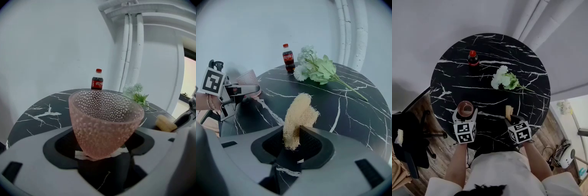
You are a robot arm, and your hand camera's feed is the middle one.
**Question:** If you stretched a string from the spot at pixel (310, 91) straight to the loofah near (298, 115), how long would it be? Roughly is fine.
**Answer:** 4 in

**Question:** The loofah near (298, 115) — depth? Roughly is fine.
**Answer:** 4 in

**Question:** Can you tell me whether the spot at pixel (301, 130) or the spot at pixel (247, 56) is closer to the camera?
**Answer:** the spot at pixel (301, 130)

**Question:** Is it the case that the spot at pixel (248, 83) is closer to the camera than the spot at pixel (243, 129)? Write 1 for yes and 0 for no.
**Answer:** 0

**Question:** Work out how far the spot at pixel (314, 84) is from the camera's viewpoint. Roughly is fine.
**Answer:** 8 in

**Question:** Does the spot at pixel (312, 69) sit beyond the 4 in mark from the camera? Write 1 for yes and 0 for no.
**Answer:** 1

**Question:** What's the depth to the spot at pixel (310, 91)? Roughly is fine.
**Answer:** 7 in

**Question:** What distance separates the spot at pixel (247, 56) from the spot at pixel (248, 83)? Roughly is fine.
**Answer:** 29 in

